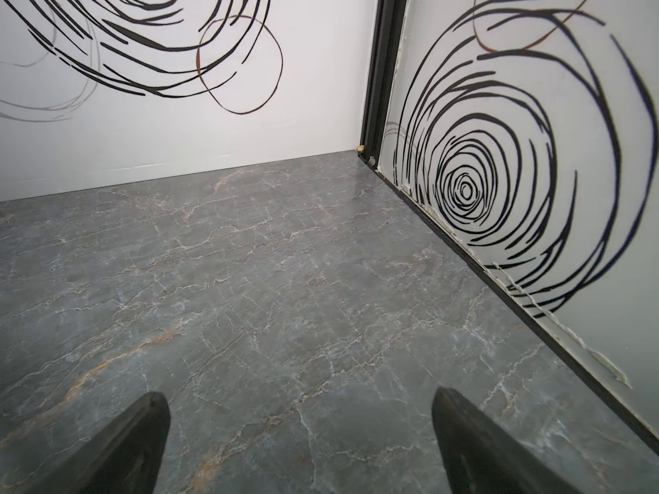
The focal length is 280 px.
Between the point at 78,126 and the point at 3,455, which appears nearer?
the point at 3,455

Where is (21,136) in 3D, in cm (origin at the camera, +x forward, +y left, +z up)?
(33.4, 42.4, 14.2)

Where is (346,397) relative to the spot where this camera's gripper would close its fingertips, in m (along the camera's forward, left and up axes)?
(0.093, -0.022, -0.044)

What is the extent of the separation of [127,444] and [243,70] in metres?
0.437

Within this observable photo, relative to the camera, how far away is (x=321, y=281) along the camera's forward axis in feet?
0.847

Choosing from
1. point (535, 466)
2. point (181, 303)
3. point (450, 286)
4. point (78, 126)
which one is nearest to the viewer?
point (535, 466)

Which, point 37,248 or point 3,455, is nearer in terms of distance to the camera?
point 3,455

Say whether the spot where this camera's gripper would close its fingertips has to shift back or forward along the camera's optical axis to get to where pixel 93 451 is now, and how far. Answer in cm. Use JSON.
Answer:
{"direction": "back", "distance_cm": 3.3}

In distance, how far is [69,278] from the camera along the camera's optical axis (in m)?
0.243

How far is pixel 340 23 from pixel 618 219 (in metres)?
0.384

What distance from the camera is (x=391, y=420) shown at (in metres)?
0.179

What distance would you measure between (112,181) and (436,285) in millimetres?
478

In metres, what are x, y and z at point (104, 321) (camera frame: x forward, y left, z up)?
(0.212, 0.189, -0.058)

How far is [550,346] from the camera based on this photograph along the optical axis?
0.225 m

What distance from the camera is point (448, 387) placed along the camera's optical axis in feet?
0.645

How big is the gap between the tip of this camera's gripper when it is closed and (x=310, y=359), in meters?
0.113

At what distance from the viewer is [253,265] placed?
0.879 feet

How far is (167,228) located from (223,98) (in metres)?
0.212

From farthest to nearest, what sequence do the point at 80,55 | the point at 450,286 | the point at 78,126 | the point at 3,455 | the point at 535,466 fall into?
the point at 78,126
the point at 80,55
the point at 450,286
the point at 3,455
the point at 535,466

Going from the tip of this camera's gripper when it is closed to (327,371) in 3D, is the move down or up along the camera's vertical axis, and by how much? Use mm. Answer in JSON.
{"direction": "down", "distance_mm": 33}

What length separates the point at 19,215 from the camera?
1.007 feet

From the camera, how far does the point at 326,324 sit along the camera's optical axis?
0.741 feet

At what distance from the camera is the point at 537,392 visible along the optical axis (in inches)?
7.82

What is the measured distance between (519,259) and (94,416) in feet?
1.261

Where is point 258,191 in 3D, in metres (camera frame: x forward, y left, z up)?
(0.367, 0.099, 0.070)

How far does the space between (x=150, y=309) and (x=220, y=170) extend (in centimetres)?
24.7

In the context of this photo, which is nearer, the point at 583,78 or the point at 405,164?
the point at 583,78
